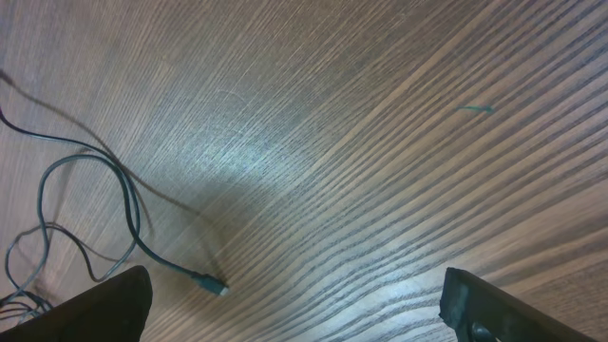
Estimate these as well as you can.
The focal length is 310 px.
<question>how far is the hand from the plug at (207,281) at the finger tips
a: 439 mm
b: 230 mm</question>
<answer>b: 230 mm</answer>
